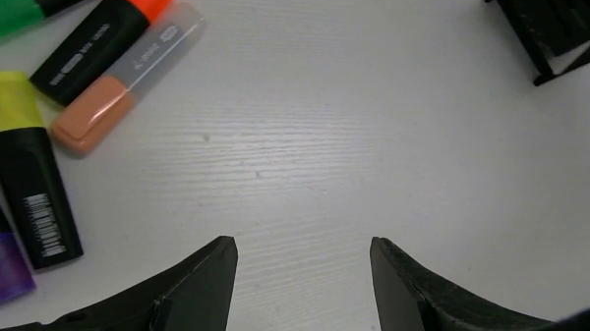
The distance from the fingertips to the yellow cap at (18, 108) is 0.17 m.
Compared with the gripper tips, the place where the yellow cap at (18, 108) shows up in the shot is higher.
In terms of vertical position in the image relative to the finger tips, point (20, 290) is further down.
